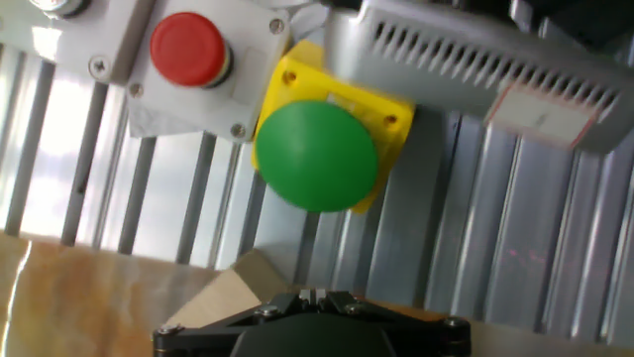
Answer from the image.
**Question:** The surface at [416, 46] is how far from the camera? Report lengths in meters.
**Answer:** Approximately 0.112 m.

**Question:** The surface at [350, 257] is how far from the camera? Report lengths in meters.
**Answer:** Approximately 0.299 m.

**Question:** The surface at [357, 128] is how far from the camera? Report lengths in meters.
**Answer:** Approximately 0.198 m.

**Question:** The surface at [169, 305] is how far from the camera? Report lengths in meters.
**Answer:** Approximately 0.301 m.

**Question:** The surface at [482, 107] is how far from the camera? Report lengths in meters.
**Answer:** Approximately 0.118 m.

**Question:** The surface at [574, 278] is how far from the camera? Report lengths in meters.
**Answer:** Approximately 0.294 m.

